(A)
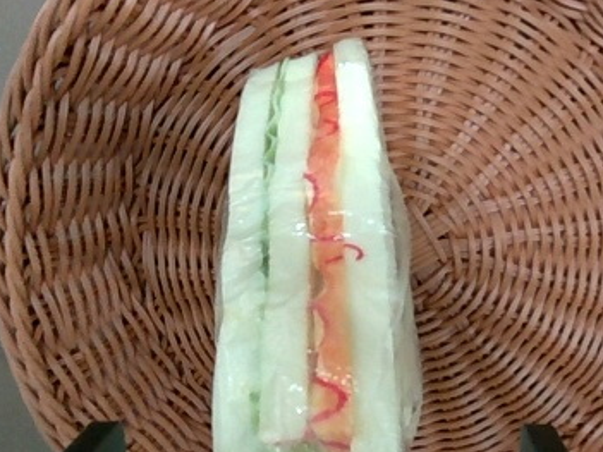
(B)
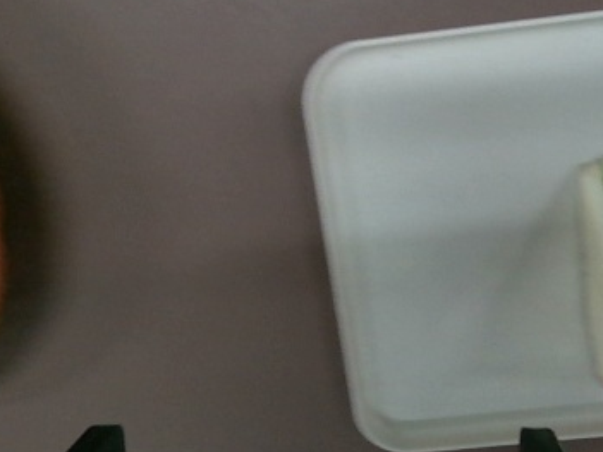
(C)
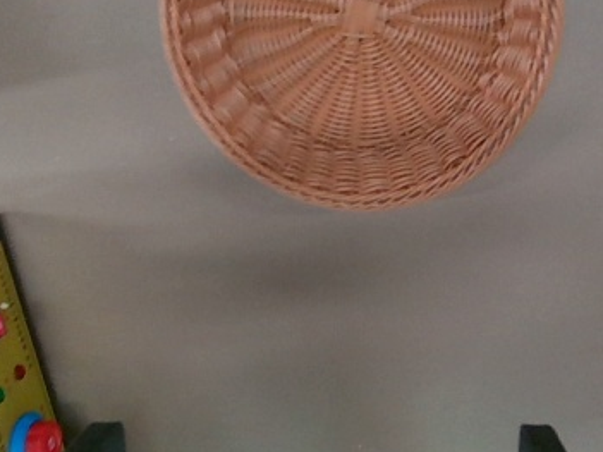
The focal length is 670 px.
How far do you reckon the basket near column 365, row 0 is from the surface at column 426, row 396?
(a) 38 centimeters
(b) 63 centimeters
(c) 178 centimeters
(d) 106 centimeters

(a) 38 centimeters

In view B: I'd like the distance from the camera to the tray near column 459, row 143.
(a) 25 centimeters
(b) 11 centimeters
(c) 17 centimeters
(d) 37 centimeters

(d) 37 centimeters

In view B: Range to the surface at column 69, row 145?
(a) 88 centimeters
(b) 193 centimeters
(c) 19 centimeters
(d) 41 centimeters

(d) 41 centimeters

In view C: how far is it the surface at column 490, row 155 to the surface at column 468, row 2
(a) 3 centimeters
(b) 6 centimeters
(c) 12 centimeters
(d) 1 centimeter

(c) 12 centimeters

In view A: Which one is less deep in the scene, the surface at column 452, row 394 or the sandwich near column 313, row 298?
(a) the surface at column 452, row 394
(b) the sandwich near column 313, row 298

(b) the sandwich near column 313, row 298

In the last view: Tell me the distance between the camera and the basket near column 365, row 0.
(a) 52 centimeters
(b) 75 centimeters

(a) 52 centimeters

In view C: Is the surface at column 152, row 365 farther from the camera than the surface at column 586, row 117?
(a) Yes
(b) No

(a) Yes

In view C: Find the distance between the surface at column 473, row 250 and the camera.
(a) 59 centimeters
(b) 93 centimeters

(a) 59 centimeters

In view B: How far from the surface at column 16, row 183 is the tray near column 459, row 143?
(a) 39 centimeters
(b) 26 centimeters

(b) 26 centimeters

